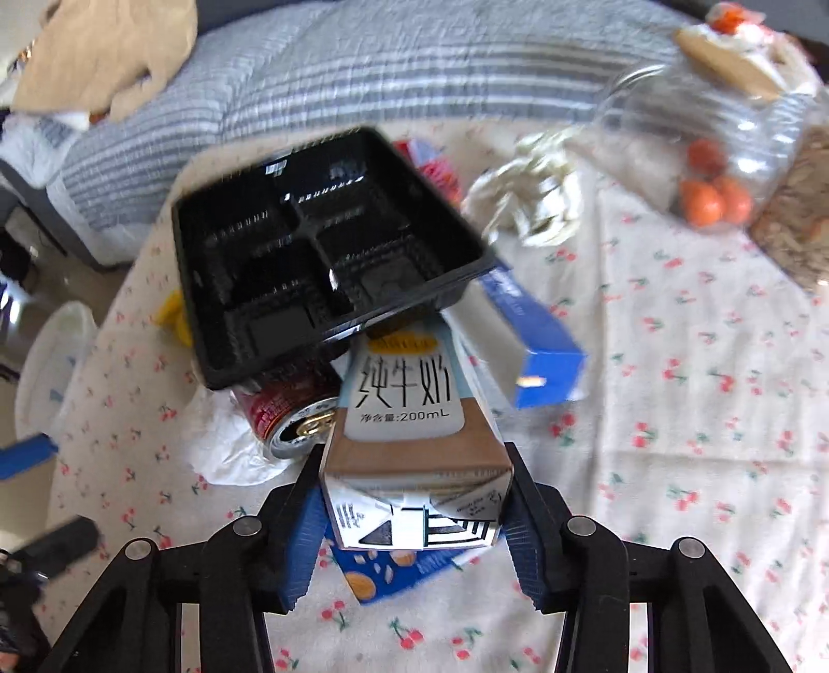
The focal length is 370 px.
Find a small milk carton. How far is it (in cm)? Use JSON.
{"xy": [410, 414], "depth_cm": 10.7}
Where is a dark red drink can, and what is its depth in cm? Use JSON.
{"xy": [290, 409], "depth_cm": 15.2}
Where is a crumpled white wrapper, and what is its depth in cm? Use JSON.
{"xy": [228, 445], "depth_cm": 20.0}
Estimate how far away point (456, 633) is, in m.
0.139
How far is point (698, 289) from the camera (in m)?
0.195
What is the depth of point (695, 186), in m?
0.182
